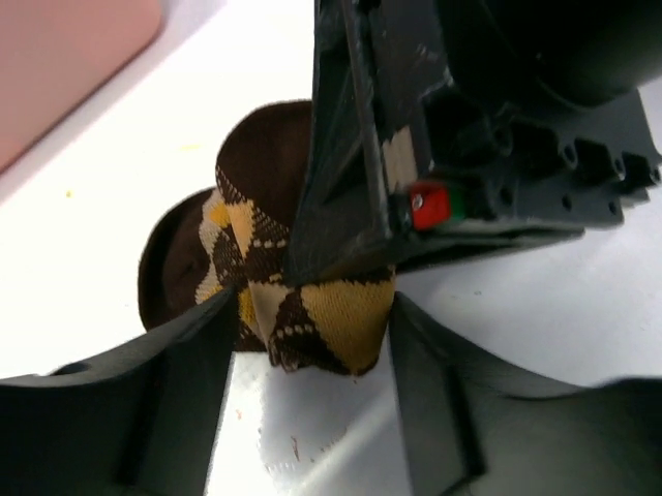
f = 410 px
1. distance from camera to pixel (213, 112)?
8.6 inches
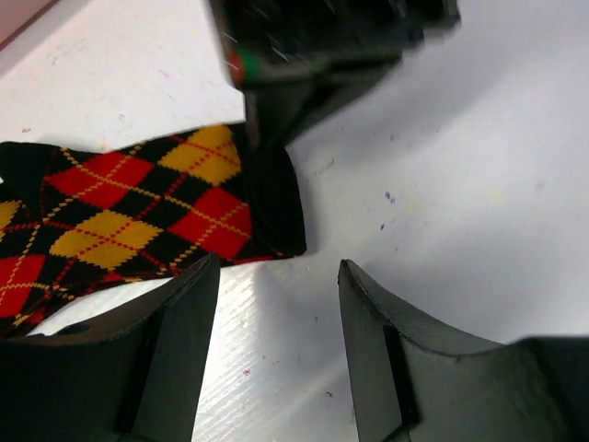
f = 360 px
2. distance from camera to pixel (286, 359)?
7.1 inches
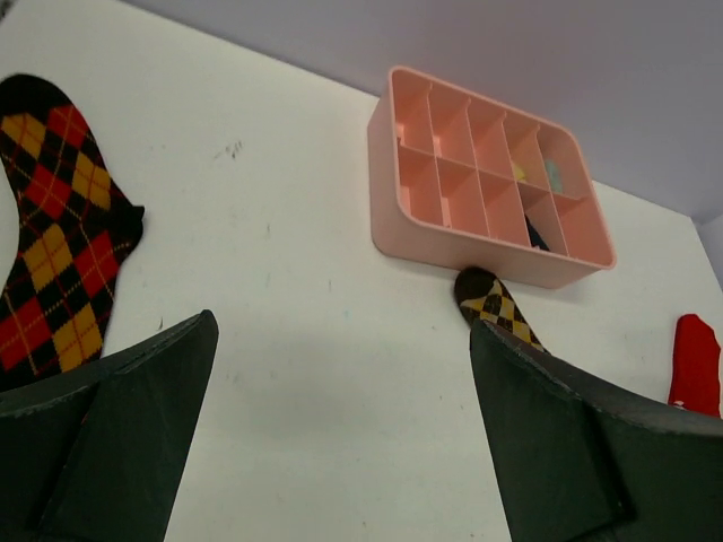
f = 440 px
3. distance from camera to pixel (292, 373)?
15.9 inches
